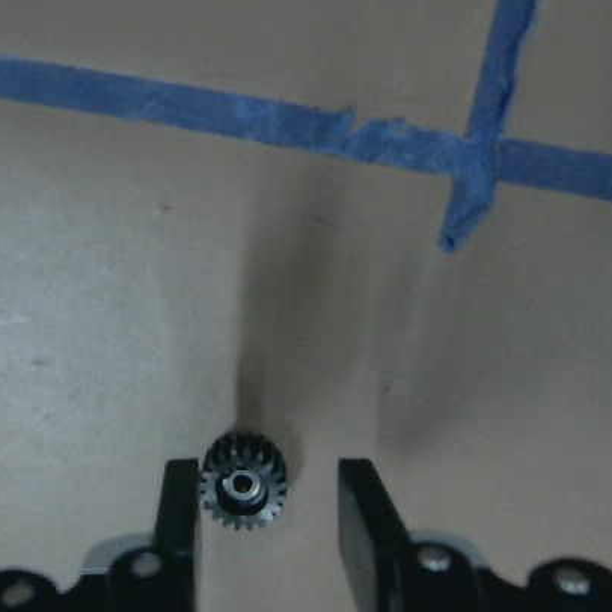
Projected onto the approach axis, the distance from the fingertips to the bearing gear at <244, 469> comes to 0.013 metres.
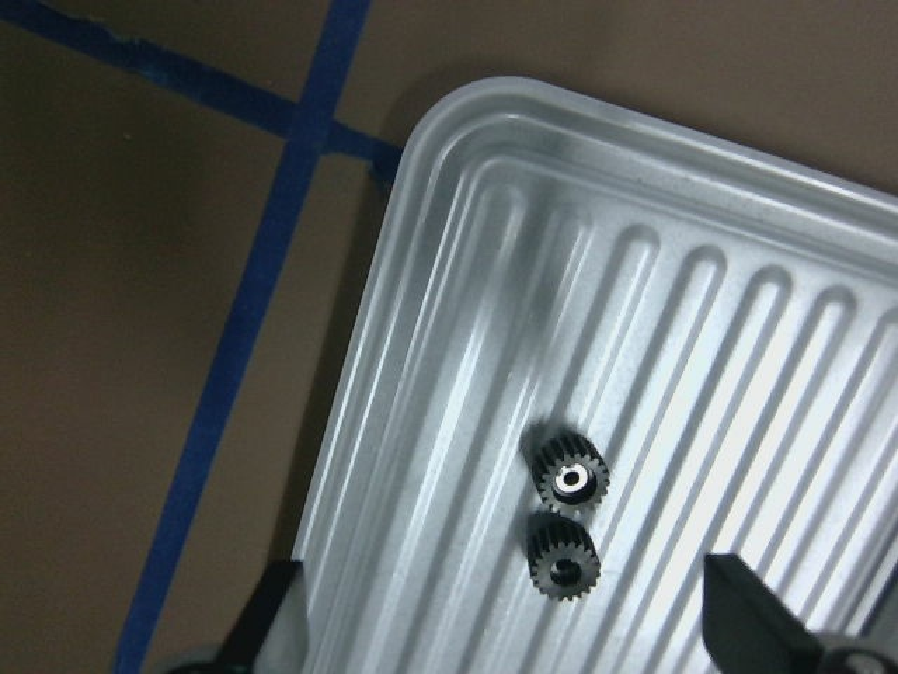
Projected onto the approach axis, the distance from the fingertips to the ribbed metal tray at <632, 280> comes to 0.036 metres.
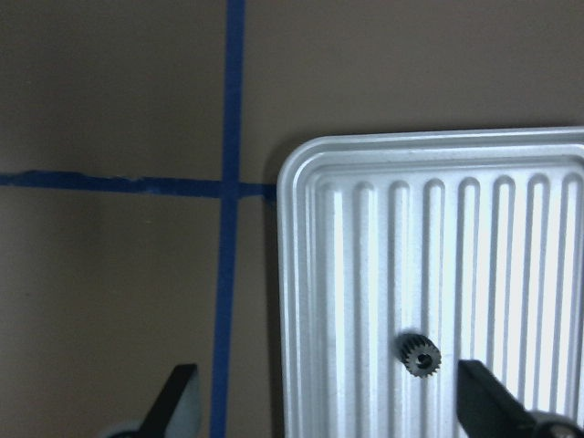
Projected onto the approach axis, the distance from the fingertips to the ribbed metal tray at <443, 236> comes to 0.093 metres.
